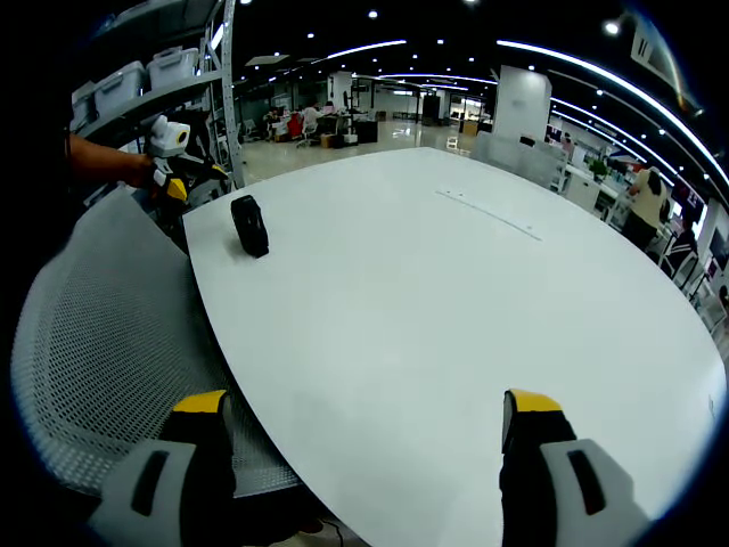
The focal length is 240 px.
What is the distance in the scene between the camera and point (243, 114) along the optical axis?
15.201ft

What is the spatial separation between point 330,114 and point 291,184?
4.865 metres

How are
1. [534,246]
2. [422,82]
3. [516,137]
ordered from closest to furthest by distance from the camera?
[534,246], [516,137], [422,82]

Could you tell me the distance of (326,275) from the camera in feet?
1.092

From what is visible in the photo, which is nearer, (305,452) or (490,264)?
(305,452)

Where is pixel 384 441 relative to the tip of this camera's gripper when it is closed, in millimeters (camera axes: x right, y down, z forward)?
(9, 76, 49)

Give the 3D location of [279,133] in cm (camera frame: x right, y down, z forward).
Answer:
(-208.7, -344.3, 459.3)

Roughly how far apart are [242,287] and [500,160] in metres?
1.222

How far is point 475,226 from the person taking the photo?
0.454m

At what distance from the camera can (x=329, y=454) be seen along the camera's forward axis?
0.164 metres

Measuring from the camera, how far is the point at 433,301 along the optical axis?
0.979 ft

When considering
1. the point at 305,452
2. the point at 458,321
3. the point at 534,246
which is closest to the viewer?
the point at 305,452

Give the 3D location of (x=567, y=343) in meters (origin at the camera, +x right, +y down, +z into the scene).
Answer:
(0.274, 0.086, 0.240)

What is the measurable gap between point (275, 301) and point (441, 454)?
0.848ft

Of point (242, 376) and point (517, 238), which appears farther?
point (517, 238)

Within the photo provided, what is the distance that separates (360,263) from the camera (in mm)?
354

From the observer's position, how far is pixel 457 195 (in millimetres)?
581

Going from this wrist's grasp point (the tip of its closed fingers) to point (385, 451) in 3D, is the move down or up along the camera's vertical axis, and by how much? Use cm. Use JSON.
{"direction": "down", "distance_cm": 8.3}

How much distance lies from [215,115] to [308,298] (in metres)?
1.571

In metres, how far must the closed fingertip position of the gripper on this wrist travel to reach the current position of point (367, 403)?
0.092

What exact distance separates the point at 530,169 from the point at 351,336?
1137 millimetres

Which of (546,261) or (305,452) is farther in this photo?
(546,261)

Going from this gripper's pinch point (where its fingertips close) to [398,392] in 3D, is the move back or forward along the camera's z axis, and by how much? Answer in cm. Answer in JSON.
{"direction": "forward", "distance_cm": 8.5}

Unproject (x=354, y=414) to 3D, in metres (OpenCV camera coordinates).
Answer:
(-0.013, 0.120, 0.194)

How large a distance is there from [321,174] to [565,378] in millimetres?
757

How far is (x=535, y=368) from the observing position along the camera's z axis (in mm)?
219

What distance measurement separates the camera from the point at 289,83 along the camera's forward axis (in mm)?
4632
